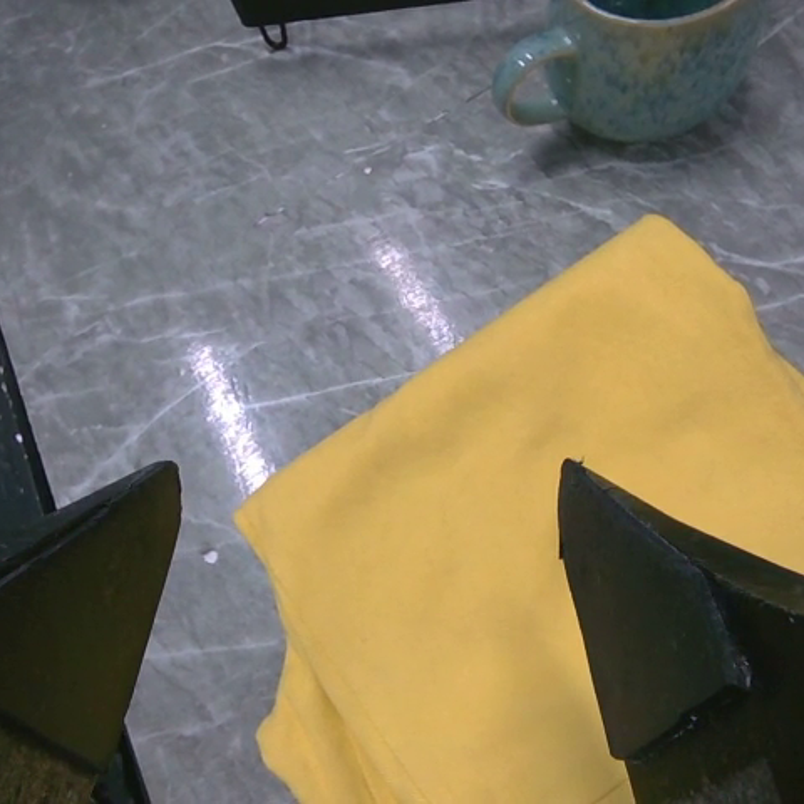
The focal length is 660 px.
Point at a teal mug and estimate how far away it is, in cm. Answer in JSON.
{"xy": [637, 71], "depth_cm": 31.3}
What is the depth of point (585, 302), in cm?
30.8
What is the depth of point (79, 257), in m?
0.430
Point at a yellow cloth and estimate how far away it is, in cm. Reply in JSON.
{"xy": [436, 682], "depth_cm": 27.5}
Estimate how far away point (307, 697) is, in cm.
28.7
